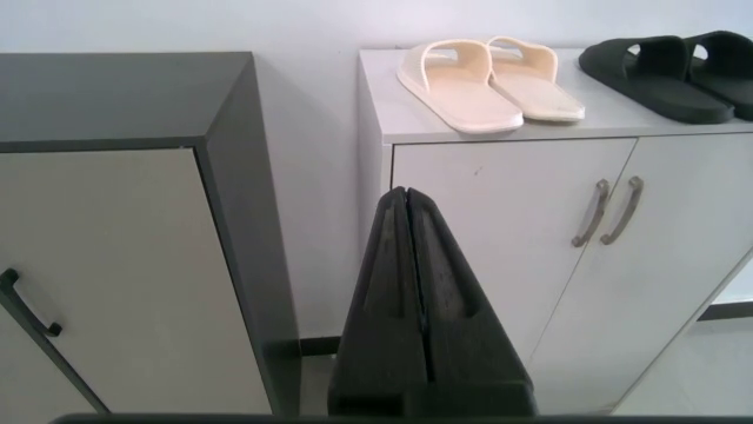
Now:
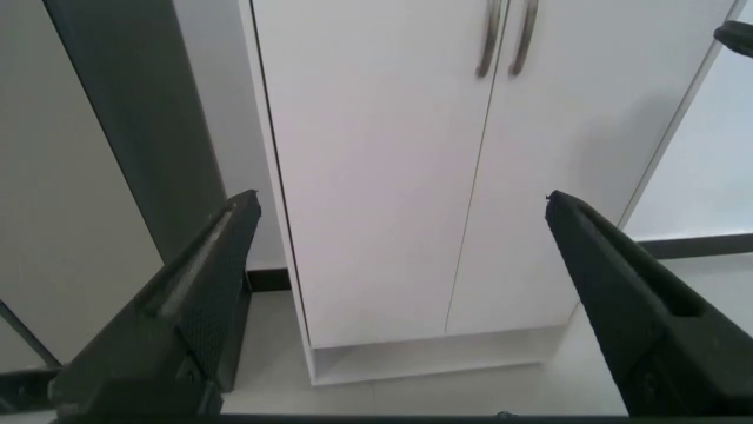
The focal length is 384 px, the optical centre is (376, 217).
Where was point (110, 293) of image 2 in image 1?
[205, 401]
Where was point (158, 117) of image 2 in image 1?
[261, 251]
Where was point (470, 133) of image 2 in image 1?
[556, 282]
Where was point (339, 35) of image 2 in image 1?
[459, 224]
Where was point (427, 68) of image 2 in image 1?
[530, 242]
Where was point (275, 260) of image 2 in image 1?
[329, 330]
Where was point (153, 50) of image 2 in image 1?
[259, 190]
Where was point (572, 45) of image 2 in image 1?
[661, 221]
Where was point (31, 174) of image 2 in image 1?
[158, 321]
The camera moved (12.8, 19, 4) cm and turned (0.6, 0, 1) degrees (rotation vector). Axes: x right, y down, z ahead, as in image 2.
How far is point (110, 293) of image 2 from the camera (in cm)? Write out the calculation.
In image 1: (205, 401)
Lens distortion: small
Without the rotation = (205, 401) rotated by (-0.6, 0, -1) degrees = (207, 409)
Disparity in y = 409 - 293 = 116 px
Pixels from centre = 409 - 217 = 192 px
Depth = (focal length * move down - pixels from centre * move ahead) / disparity = (384 * 19 - 192 * 4) / 116 = (7296 - 768) / 116 = 6528 / 116 = 56.3 cm
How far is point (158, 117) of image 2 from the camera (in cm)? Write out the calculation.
In image 1: (261, 251)
Lens distortion: small
Without the rotation = (261, 251) rotated by (-0.6, 0, -1) degrees = (262, 257)
Disparity in y = 257 - 117 = 140 px
Pixels from centre = 257 - 217 = 40 px
Depth = (focal length * move down - pixels from centre * move ahead) / disparity = (384 * 19 - 40 * 4) / 140 = (7296 - 160) / 140 = 7136 / 140 = 51.0 cm
